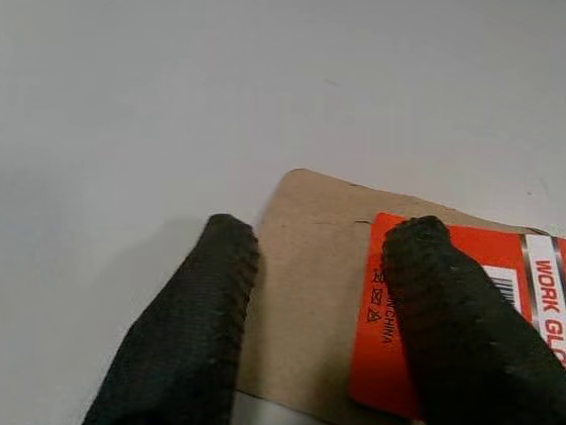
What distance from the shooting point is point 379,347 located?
0.092 m

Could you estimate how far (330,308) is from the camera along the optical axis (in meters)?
0.103

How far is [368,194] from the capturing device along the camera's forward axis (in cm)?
12.8

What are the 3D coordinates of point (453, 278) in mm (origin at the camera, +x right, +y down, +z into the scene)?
(35, 14, 84)

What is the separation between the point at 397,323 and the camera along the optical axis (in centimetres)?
9.3

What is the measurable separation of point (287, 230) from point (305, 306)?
0.94 inches

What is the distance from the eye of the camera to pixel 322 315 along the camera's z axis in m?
0.102

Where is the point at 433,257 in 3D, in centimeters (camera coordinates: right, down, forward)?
(2.9, 0.9, 7.8)

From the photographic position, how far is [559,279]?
104 millimetres

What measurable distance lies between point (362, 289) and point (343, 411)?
0.097 ft

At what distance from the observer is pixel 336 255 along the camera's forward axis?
0.112 m

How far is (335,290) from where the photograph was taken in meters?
0.105
